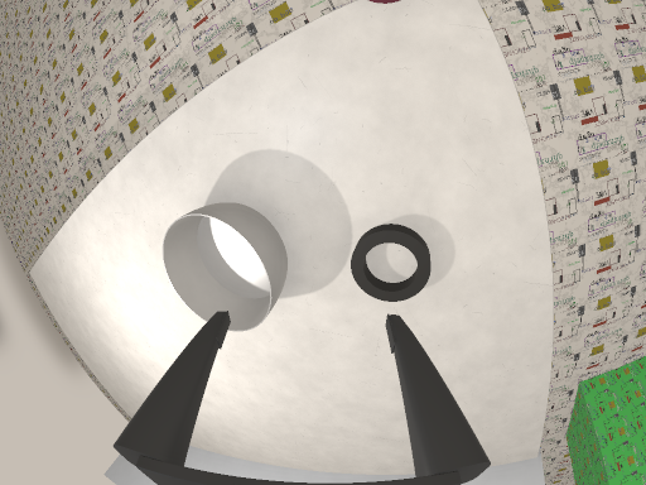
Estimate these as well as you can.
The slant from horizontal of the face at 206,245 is 0 degrees.
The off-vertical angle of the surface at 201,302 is 2 degrees.
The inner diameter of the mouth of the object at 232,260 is 8 inches.
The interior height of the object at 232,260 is 3 inches.
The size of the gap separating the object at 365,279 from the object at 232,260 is 4 inches.
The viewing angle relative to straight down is 30 degrees.
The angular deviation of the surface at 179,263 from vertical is 4 degrees.
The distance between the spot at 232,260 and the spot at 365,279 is 9 inches.
